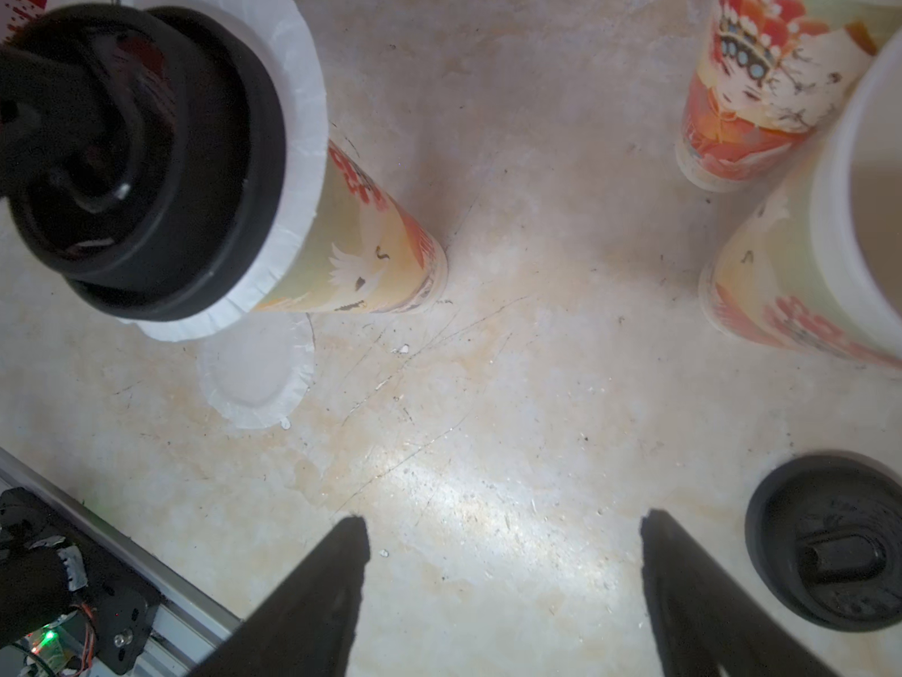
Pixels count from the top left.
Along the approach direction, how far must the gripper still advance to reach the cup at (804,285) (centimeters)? About 4.3 centimeters.
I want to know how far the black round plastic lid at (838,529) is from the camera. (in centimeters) About 20.9 centimeters.
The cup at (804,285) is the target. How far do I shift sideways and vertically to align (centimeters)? 8.8 centimeters right; 4.9 centimeters up.
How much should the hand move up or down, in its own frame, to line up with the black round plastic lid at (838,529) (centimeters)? 9.7 centimeters down.
